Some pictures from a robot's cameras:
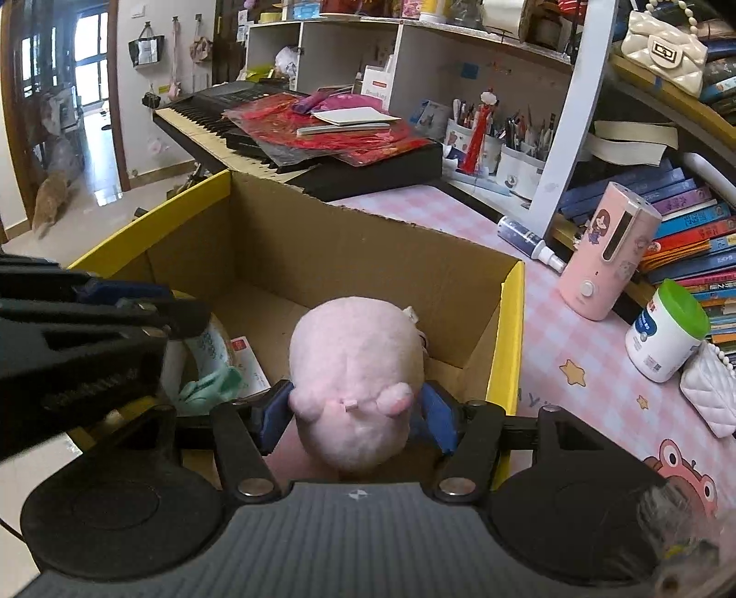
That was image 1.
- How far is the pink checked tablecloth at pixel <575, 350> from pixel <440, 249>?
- 23 cm
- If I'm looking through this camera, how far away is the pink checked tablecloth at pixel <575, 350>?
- 33 cm
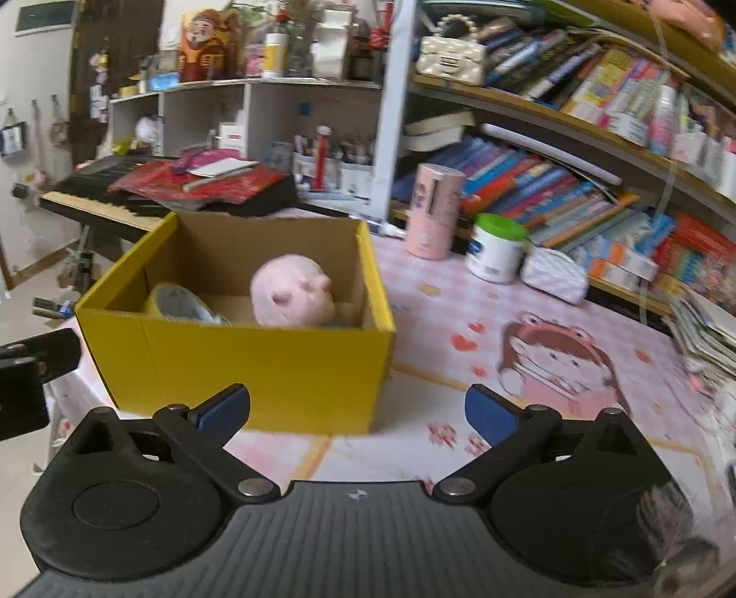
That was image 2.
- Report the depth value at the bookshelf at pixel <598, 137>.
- 50 cm
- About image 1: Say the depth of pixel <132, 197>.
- 196 cm
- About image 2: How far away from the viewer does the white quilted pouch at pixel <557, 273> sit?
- 54 cm
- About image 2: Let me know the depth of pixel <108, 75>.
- 120 cm
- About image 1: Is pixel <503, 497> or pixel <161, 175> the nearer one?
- pixel <503, 497>
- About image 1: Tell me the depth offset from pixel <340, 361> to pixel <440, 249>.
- 10 cm
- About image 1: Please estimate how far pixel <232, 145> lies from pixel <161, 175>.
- 210 cm
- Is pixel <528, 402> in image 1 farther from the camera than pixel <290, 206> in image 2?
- no
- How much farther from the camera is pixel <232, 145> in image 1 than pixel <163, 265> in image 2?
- 20 cm
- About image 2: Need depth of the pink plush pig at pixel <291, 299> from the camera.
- 29 cm
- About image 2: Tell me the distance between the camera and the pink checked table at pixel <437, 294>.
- 52 cm
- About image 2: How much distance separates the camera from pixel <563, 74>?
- 47 cm
